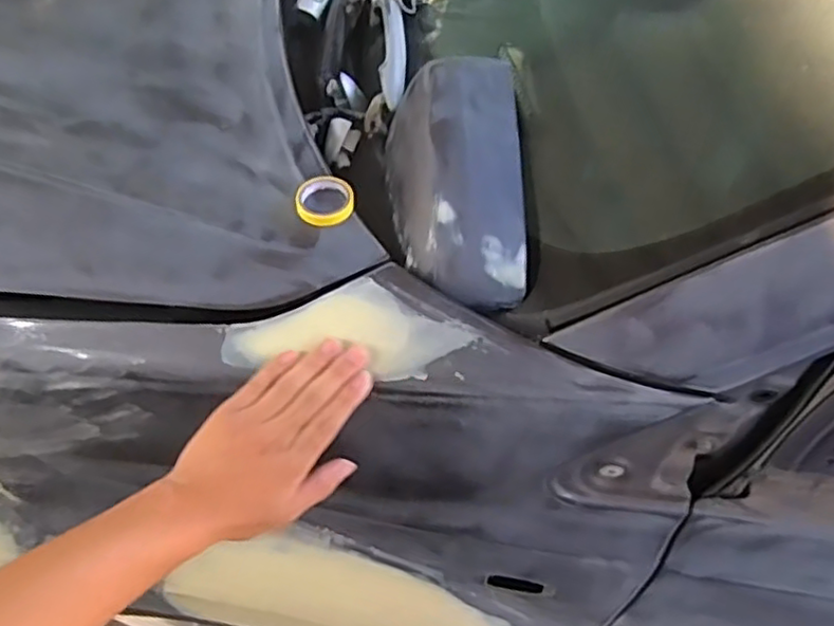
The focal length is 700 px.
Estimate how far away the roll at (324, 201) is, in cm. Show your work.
Endpoints: (294, 200), (355, 200)
Physical span: about 5.1 cm
Apparent span = 355 - 294 = 61 px
Depth = focal length * physical span / apparent span = 700 * 5.1 / 61 = 58.5 cm
